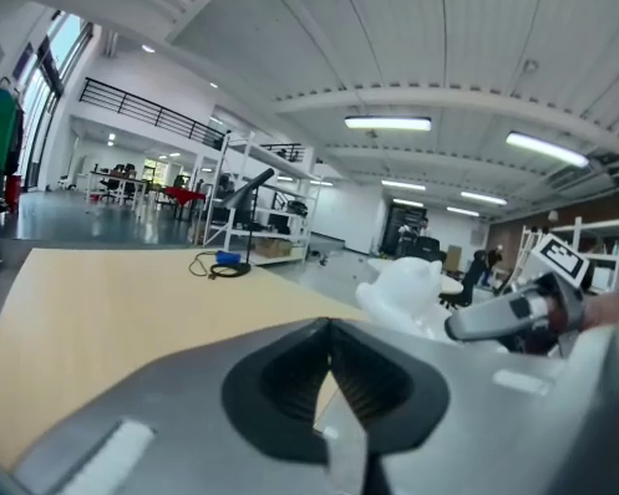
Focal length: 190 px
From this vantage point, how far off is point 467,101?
Around 1.16 m

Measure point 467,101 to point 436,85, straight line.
Around 0.38 m

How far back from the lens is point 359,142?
Around 3.37 m

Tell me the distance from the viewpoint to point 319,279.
Around 3.11 m

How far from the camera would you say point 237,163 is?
Around 6.42 m

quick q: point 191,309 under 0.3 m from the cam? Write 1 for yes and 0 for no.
0

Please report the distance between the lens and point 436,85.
Around 1.30 m

